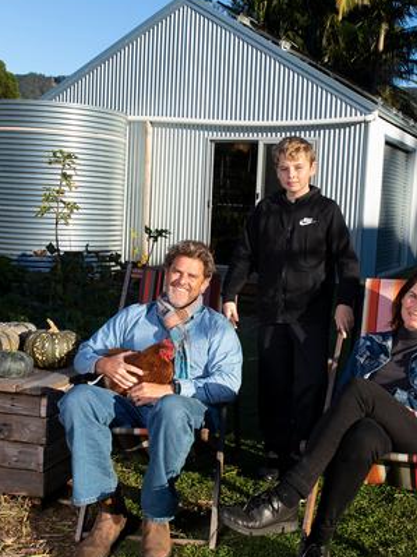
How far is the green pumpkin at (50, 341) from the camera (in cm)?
388.0
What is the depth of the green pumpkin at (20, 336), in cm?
410.4
